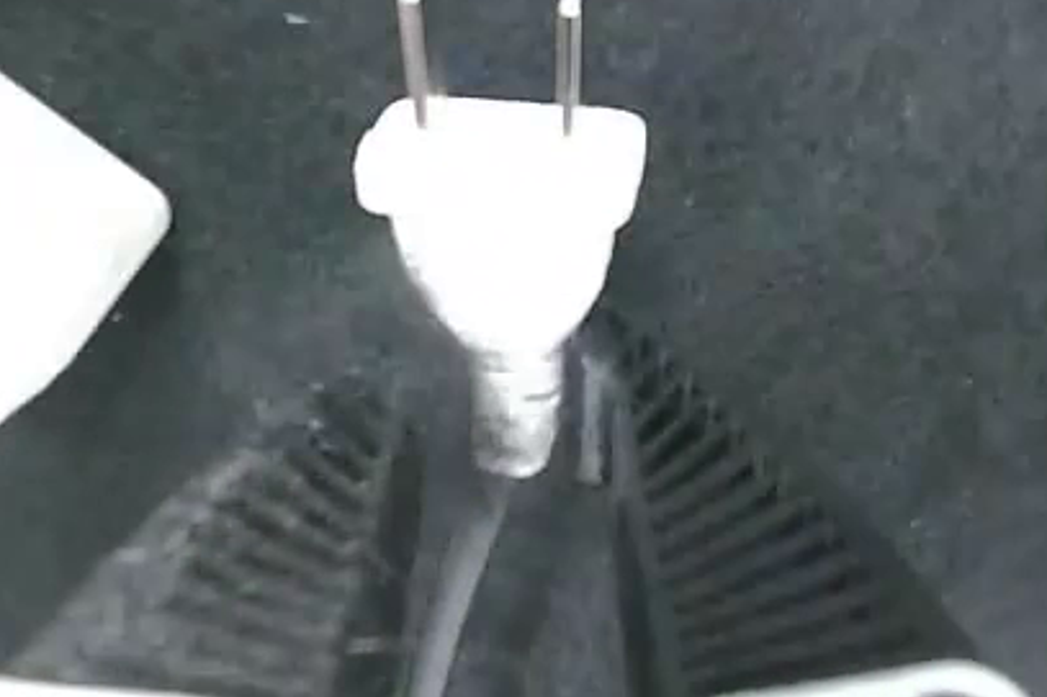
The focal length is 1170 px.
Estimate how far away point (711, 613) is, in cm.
8.2
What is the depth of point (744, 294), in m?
0.140
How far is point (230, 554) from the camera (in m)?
0.085
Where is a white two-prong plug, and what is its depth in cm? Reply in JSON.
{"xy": [508, 196], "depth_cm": 9.9}
